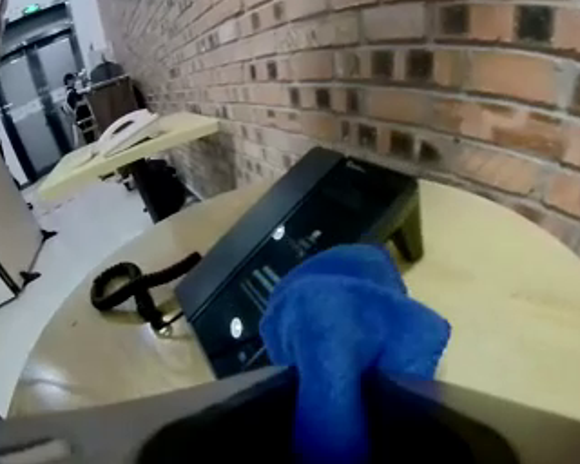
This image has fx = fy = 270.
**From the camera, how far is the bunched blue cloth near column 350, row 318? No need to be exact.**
about 10 centimeters

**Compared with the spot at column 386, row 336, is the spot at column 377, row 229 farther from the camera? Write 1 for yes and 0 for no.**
1

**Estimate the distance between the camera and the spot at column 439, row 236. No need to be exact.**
about 28 centimeters

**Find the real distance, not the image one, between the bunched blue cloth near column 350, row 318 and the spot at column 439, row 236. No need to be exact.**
about 23 centimeters

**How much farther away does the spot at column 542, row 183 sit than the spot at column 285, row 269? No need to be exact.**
about 5 centimeters

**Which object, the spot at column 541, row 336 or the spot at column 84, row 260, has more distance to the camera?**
the spot at column 84, row 260

